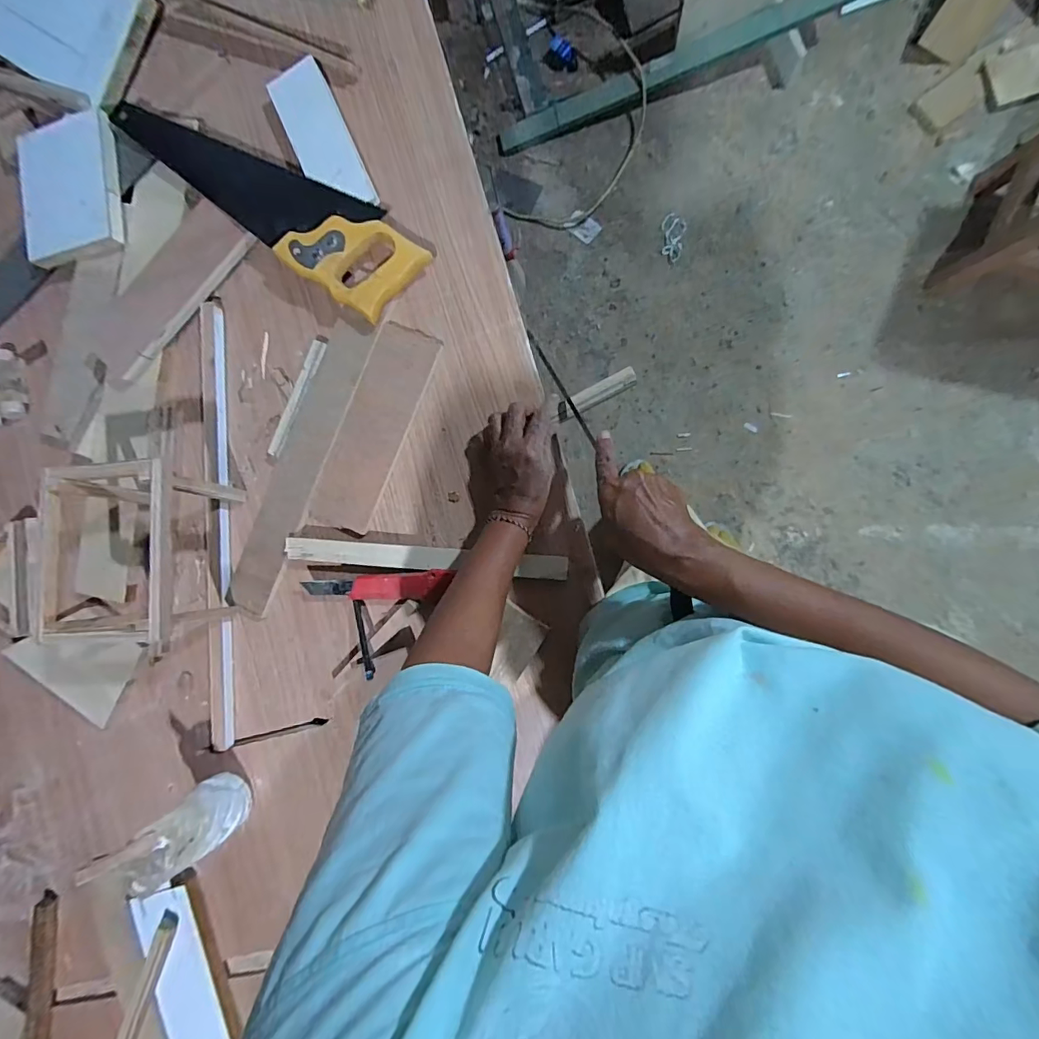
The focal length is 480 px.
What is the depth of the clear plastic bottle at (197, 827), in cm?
51.2
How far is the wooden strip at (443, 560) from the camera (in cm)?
51.8
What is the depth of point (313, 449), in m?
0.531
